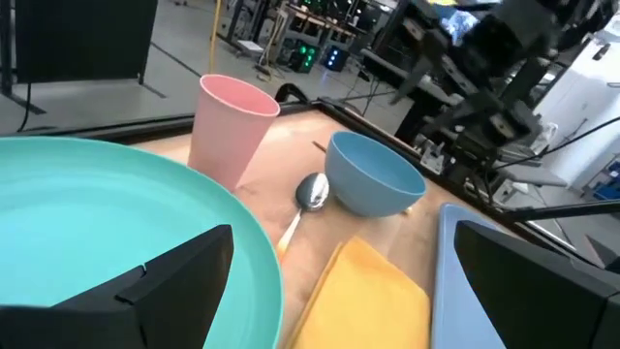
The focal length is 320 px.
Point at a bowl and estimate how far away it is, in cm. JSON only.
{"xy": [378, 184], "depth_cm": 37.5}
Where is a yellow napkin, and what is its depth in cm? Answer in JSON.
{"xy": [366, 311], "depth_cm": 28.5}
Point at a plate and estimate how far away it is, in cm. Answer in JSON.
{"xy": [104, 204], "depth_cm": 25.9}
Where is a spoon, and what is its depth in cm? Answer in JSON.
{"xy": [313, 188], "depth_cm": 40.3}
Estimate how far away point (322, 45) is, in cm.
518.7
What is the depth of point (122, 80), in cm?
250.3
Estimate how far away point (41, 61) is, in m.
1.847
